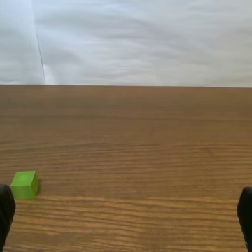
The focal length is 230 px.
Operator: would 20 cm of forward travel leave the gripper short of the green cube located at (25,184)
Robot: nope
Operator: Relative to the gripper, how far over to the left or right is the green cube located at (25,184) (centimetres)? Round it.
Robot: left 14 cm
